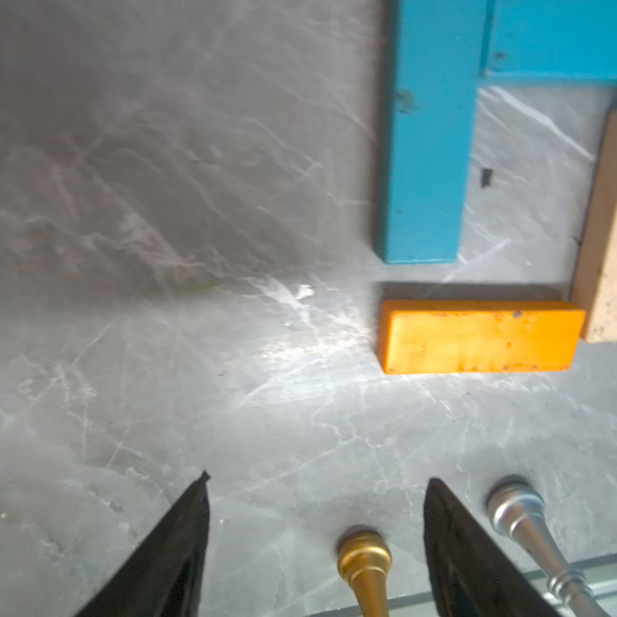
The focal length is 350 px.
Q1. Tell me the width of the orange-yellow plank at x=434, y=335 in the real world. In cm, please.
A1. 3.0 cm.

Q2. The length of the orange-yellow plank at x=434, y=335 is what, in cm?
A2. 9.0 cm.

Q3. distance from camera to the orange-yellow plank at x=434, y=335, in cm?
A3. 14.6 cm.

